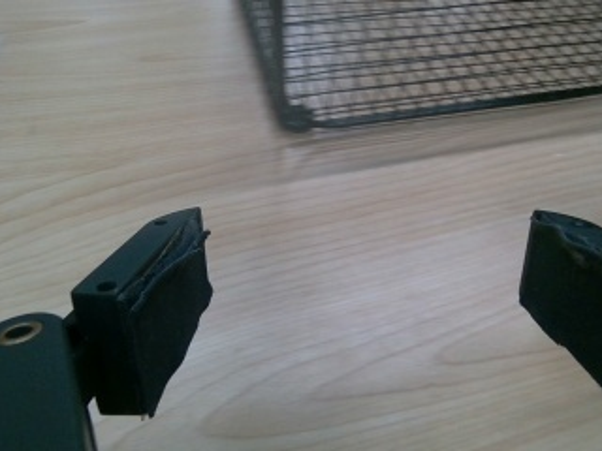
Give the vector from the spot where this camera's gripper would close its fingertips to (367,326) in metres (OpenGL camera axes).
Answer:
(0.011, -0.038, -0.053)

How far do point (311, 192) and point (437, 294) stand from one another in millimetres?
77

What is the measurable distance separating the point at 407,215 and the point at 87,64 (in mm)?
219

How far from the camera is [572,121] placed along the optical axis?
0.24 m

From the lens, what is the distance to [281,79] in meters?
0.21

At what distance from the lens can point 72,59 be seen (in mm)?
265

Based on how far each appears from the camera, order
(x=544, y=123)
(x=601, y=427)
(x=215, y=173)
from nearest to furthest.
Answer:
(x=601, y=427), (x=215, y=173), (x=544, y=123)

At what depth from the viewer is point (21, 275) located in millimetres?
176

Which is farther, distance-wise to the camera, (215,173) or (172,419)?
(215,173)

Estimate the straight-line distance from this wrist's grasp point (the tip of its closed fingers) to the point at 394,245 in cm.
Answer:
8.0

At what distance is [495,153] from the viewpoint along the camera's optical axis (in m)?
0.22

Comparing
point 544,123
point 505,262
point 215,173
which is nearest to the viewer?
point 505,262

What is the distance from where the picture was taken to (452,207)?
7.87 inches

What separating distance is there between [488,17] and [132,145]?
0.28 metres

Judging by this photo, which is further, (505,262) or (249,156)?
(249,156)

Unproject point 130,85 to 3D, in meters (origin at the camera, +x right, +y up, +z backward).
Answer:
(-0.102, 0.084, -0.251)

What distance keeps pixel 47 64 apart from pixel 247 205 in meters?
0.17

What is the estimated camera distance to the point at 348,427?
0.465 ft

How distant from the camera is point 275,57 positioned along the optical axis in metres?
0.20

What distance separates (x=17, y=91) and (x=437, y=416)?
27.9 cm

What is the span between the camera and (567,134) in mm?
235

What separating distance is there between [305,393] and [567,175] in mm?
182

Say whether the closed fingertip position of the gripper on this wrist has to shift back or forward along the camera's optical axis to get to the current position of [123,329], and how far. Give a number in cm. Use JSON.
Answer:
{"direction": "back", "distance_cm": 4.2}

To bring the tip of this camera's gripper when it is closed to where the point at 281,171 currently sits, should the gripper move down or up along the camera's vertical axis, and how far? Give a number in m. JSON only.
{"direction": "up", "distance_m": 0.030}

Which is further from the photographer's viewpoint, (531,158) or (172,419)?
(531,158)

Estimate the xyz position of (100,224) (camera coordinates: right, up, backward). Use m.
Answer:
(-0.091, 0.000, -0.191)

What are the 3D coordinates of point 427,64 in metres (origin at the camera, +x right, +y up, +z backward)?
(0.086, 0.109, -0.271)
